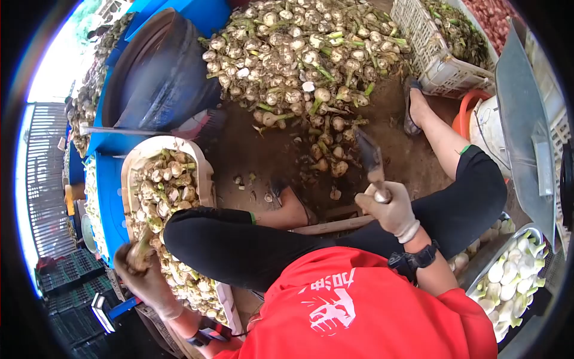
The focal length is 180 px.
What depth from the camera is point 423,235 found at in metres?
0.256

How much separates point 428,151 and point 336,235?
49.4cm

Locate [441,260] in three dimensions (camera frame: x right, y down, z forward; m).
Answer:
(0.267, 0.138, 0.238)

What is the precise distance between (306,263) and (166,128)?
703mm

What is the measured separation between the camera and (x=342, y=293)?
224 millimetres

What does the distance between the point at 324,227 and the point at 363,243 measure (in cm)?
11.9

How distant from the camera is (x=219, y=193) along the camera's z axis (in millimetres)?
787

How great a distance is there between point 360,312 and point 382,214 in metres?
0.155

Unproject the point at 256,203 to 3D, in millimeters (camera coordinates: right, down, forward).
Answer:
(-165, 72, 746)

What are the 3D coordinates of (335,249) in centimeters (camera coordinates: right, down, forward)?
(8.0, 13.0, 34.9)

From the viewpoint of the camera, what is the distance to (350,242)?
465 millimetres

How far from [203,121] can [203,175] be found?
323 millimetres

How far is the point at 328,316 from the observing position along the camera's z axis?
18.7 cm

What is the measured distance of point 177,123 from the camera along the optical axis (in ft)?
1.945

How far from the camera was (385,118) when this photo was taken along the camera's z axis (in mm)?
606

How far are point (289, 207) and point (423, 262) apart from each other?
16.74 inches

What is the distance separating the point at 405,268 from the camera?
0.888 feet

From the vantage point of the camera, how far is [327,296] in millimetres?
225
